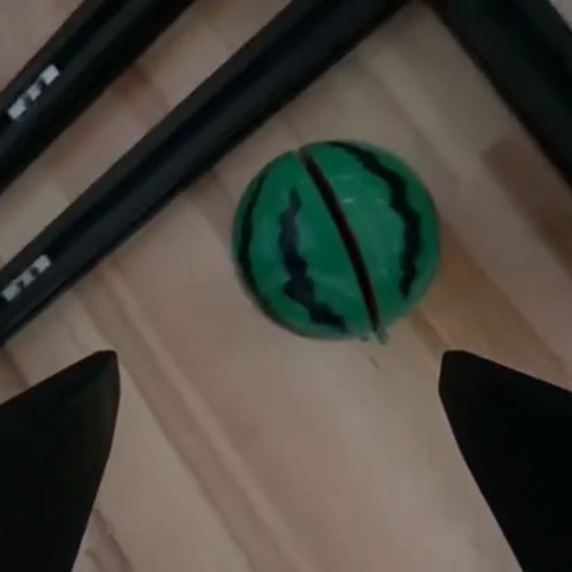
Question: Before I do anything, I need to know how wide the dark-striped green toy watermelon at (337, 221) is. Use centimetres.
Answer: about 5.9 cm

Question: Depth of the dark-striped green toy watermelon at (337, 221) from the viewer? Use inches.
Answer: about 5.4 in

